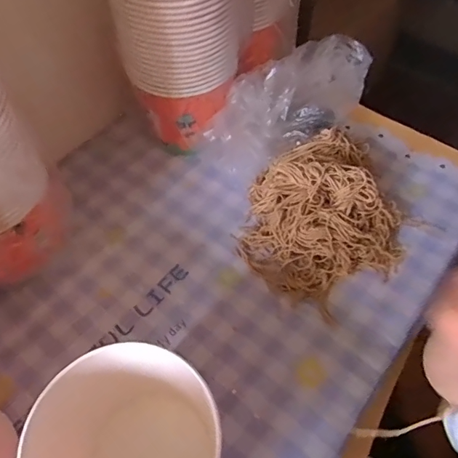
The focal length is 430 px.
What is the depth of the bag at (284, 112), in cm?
67.5
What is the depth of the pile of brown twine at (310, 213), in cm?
59.4
